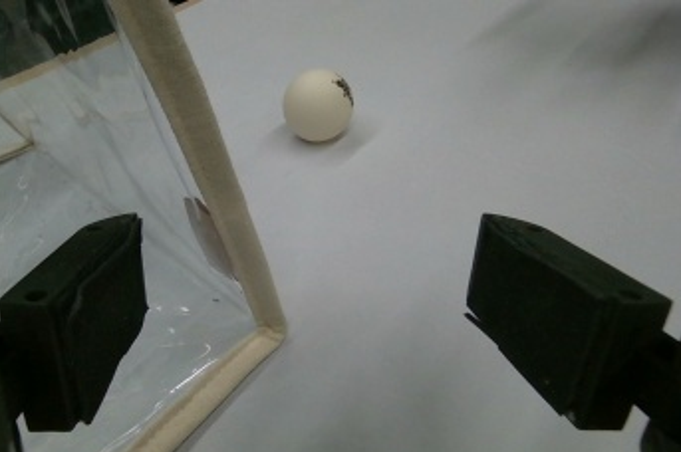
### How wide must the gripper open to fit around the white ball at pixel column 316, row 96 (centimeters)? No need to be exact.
About 4 centimeters

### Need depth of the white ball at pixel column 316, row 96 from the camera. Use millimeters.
About 227 millimeters

